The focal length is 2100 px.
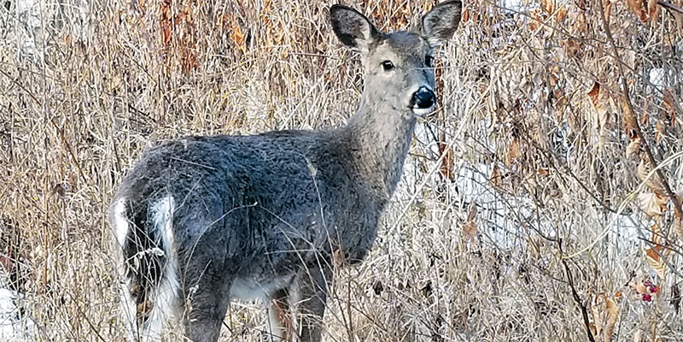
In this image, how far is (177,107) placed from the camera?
1355cm

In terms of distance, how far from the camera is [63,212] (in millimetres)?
10234

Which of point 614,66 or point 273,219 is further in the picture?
point 614,66

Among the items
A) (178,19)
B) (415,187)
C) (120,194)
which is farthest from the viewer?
(178,19)

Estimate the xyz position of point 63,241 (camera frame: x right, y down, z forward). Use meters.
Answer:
(-1.25, 0.32, 9.43)

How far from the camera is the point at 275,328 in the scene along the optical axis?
8.86 meters

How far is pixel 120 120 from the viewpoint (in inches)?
473

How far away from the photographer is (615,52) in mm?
5289

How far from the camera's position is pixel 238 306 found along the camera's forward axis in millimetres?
9695

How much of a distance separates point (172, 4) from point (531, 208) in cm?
495

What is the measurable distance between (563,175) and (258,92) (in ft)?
10.5

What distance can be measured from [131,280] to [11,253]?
370 centimetres

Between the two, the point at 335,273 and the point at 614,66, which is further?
the point at 614,66

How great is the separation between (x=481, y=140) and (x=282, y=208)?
3660 mm

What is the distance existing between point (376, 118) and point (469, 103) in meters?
0.94

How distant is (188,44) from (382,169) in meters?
5.10

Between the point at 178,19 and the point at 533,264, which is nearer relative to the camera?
the point at 533,264

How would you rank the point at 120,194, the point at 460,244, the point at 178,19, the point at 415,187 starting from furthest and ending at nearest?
the point at 178,19, the point at 415,187, the point at 460,244, the point at 120,194

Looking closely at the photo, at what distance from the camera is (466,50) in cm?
1225

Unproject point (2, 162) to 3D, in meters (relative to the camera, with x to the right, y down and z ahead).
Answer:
(-1.83, -0.04, 11.37)

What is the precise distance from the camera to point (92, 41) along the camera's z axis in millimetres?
13539

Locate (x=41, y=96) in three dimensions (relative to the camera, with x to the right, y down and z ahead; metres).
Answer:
(-1.71, -0.42, 11.95)

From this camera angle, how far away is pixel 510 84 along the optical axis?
9.64 m
